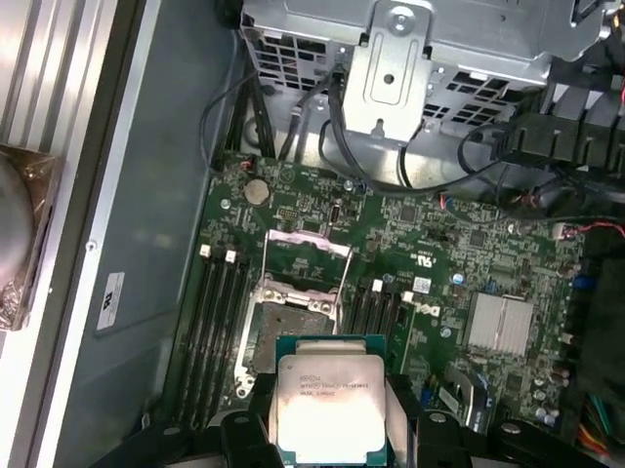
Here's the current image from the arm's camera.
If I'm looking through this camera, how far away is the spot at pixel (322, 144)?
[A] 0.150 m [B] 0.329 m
[B]
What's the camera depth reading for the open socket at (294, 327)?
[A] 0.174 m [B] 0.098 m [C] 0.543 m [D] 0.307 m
[D]
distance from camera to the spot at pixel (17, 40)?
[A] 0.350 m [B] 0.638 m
[A]
